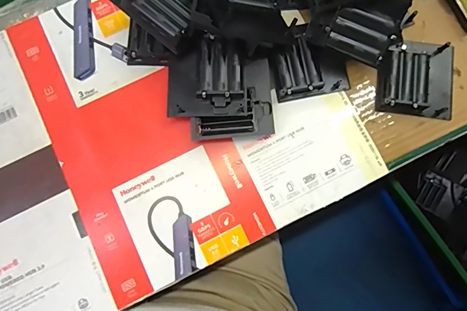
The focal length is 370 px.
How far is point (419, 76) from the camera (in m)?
0.367
